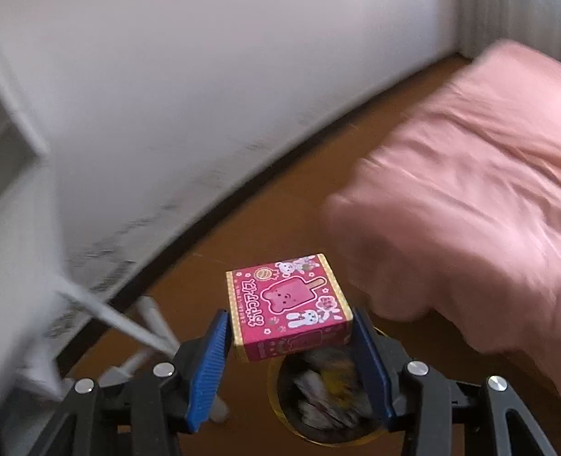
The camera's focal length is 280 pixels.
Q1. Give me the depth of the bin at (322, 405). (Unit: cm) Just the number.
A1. 51.2

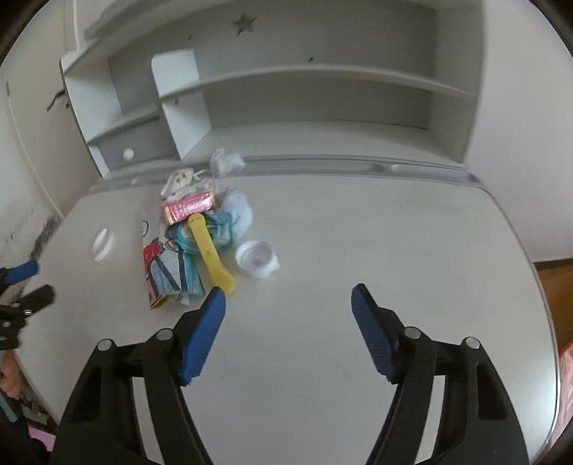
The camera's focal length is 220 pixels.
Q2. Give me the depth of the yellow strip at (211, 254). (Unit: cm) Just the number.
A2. 17.8

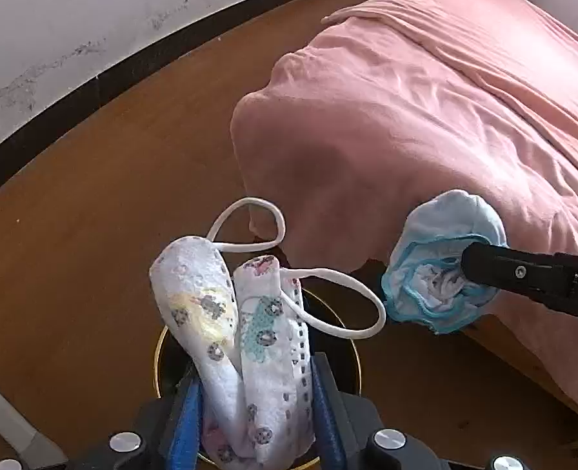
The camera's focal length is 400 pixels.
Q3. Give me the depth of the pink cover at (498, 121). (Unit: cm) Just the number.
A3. 53.8

